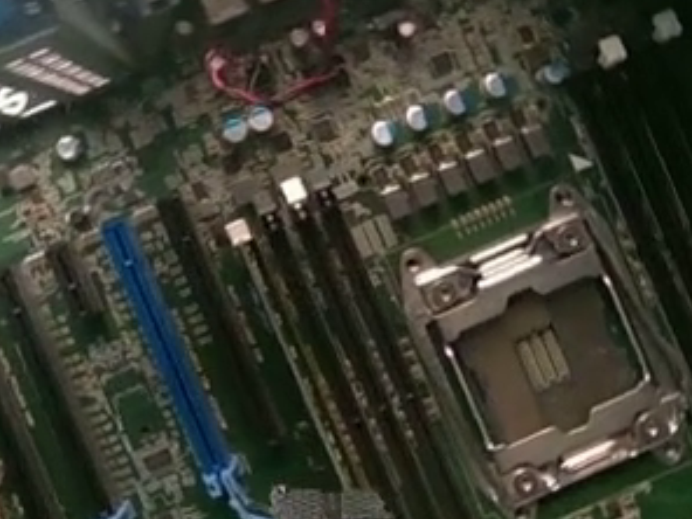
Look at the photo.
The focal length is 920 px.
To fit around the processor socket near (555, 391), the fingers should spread 70 millimetres.
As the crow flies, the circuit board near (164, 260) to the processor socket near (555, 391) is 141 millimetres.
